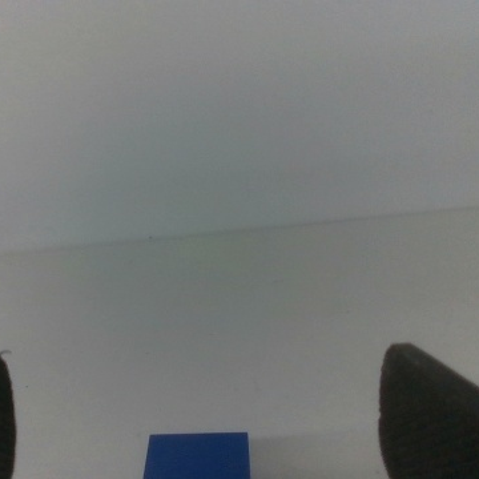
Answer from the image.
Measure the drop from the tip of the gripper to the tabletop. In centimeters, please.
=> About 19.6 cm
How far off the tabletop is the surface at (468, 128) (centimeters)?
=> About 8.9 cm
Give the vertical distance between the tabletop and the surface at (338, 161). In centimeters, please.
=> About 6.9 cm
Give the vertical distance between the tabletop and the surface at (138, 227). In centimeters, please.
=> About 1.6 cm
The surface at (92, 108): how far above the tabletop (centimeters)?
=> About 14.8 cm
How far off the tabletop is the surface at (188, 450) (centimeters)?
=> About 5.6 cm
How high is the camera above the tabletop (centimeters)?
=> About 27.6 cm
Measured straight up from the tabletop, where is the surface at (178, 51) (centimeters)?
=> About 19.2 cm
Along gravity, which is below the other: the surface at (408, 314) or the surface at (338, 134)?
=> The surface at (408, 314)
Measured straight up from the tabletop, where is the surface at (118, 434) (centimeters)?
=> About 0.0 cm
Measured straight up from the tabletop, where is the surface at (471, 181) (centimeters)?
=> About 3.2 cm
